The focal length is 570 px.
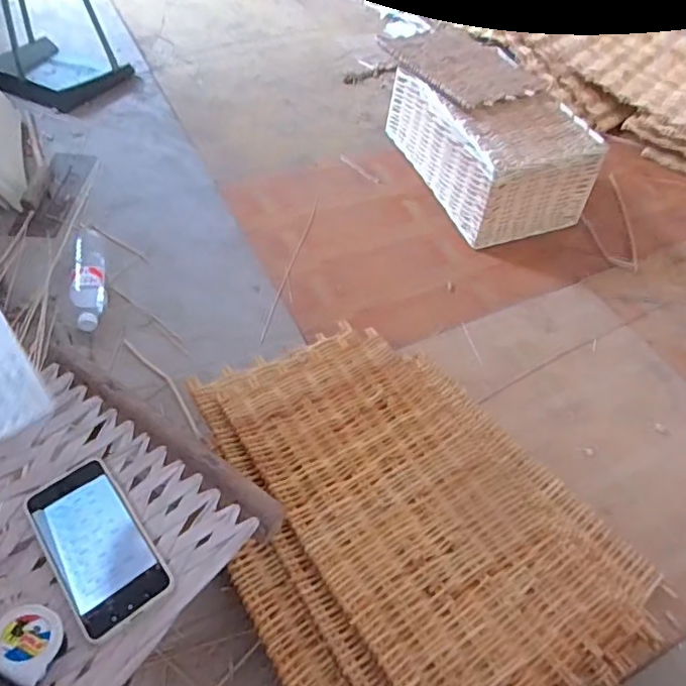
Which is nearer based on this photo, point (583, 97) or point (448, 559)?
point (448, 559)

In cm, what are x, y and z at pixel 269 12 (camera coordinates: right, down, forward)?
(-22.7, -102.5, 176.2)

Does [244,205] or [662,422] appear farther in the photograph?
[244,205]

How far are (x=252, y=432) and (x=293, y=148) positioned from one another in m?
0.792

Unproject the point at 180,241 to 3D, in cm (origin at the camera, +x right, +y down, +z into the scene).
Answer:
(-32.4, -20.2, 113.1)

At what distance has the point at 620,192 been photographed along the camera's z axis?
1249mm

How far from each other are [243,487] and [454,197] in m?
0.872

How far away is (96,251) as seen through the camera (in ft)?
3.559

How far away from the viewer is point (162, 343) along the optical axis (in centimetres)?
99.0

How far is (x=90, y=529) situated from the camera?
0.515m

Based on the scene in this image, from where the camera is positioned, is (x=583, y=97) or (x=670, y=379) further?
(x=583, y=97)

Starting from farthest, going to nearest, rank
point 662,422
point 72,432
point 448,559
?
1. point 662,422
2. point 448,559
3. point 72,432

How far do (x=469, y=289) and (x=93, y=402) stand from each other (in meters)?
0.754

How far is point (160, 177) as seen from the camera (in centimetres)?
126.7

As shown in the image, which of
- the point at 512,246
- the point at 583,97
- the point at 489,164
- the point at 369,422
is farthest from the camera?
the point at 583,97

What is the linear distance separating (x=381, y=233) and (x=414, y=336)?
0.288m

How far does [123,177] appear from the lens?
1260 millimetres

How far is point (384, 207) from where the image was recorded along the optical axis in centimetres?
125.2

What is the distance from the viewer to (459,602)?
67.8 cm

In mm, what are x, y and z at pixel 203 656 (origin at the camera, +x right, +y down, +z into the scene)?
(-174, 390, 707)

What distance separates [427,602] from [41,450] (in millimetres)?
462

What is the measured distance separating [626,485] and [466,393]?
0.276 metres

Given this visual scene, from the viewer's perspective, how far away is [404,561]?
70.6cm
